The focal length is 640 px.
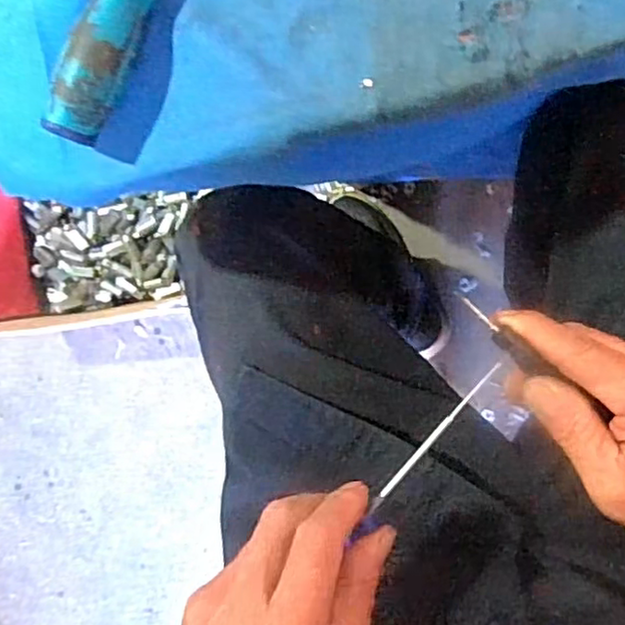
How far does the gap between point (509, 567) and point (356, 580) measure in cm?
7.8

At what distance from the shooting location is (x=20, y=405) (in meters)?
1.162

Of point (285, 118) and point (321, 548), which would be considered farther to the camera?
point (285, 118)

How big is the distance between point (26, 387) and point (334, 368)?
0.816 meters

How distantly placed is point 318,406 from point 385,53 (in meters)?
0.241

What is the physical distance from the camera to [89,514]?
44.13 inches

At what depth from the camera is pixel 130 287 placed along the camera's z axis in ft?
3.375

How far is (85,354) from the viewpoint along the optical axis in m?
1.121

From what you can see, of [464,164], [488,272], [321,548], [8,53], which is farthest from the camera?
[488,272]

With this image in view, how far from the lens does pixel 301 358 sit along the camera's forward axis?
47.6 centimetres

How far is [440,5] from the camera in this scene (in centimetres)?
30.2

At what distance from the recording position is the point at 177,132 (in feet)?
1.143

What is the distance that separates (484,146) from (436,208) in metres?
0.420

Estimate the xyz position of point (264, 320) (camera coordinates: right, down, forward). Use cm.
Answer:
(-3.1, 0.4, 48.6)

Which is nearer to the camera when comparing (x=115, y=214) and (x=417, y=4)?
(x=417, y=4)

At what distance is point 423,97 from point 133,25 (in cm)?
15.0

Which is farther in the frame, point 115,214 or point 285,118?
point 115,214

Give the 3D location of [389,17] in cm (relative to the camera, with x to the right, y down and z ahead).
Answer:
(3.9, -14.8, 31.1)

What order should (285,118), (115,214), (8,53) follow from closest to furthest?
(285,118) → (8,53) → (115,214)

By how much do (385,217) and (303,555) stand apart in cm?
73.0

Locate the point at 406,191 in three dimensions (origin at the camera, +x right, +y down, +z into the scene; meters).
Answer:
(0.143, -0.182, 0.939)

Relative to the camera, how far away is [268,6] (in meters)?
0.330

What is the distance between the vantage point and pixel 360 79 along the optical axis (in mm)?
316
